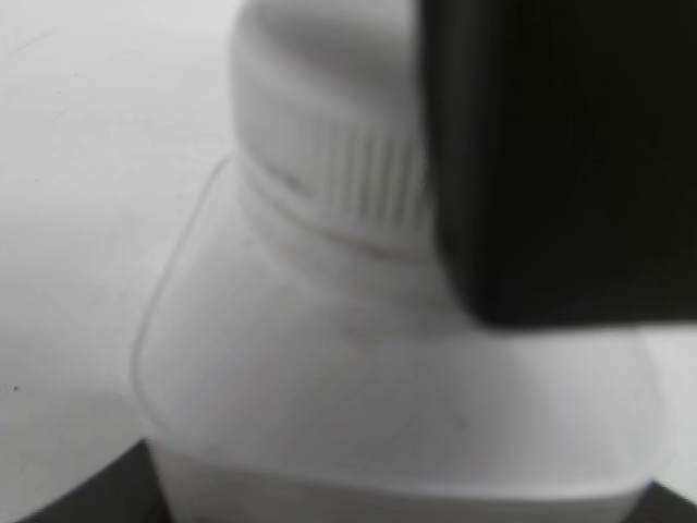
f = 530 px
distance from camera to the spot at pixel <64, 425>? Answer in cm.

approximately 15 centimetres

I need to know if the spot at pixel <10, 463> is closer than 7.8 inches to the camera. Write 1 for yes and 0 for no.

1

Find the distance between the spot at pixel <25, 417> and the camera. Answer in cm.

approximately 15 centimetres

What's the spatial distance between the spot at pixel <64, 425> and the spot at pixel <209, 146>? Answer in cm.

approximately 13 centimetres

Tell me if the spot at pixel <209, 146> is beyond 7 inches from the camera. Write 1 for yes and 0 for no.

1

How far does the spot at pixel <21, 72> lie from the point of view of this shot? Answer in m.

approximately 0.28 metres

